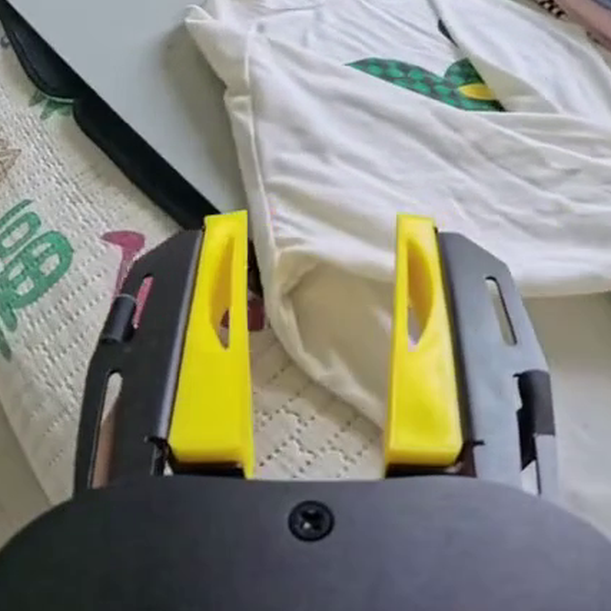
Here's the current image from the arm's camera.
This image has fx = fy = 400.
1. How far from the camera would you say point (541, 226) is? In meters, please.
Approx. 0.235m
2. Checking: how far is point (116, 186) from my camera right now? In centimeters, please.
Approx. 26.4cm
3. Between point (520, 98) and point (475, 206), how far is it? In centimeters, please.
Approx. 14.5cm
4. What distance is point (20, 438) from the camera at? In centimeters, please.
Approx. 21.3cm
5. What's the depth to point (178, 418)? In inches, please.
Approx. 2.9in
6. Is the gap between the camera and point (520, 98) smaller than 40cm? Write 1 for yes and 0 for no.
1
